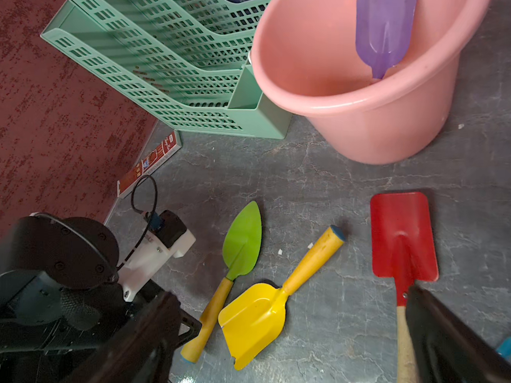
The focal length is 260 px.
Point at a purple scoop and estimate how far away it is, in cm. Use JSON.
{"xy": [385, 4], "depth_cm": 29.8}
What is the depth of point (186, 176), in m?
0.540
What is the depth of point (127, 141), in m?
0.710
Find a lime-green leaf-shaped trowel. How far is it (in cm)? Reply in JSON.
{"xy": [241, 246], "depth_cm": 40.8}
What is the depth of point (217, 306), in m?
0.370
